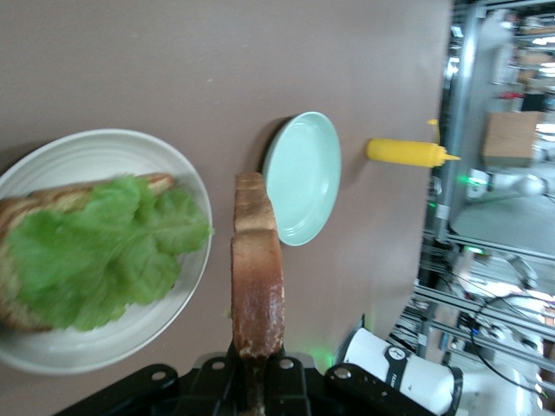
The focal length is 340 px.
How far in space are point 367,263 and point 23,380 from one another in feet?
2.47

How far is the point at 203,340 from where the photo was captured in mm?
420

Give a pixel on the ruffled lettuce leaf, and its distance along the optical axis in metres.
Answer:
(104, 243), 0.250 metres

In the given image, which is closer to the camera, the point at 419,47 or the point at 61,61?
the point at 61,61

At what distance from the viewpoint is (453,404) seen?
2.448 feet

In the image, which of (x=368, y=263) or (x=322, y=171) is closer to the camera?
(x=322, y=171)

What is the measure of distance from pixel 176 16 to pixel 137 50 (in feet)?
0.18

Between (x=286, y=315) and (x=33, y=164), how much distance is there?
45.1 centimetres

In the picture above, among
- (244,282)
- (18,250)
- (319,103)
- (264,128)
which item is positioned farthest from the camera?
(319,103)

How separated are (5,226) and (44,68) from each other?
0.372 feet

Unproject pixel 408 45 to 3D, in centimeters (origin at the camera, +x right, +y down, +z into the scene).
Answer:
(31.5, -41.3, 82.4)

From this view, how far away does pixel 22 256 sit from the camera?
0.721 ft

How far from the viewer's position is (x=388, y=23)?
703mm

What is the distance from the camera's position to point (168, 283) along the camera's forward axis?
0.29 meters

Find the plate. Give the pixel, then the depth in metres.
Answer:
[104,156], 0.271 metres

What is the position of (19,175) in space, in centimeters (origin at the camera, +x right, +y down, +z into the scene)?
(-17.1, -2.4, 21.8)

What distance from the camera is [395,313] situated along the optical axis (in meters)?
1.26

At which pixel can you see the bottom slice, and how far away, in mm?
[9, 212], 217 mm

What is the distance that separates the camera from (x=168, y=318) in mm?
337

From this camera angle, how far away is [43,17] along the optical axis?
0.753ft
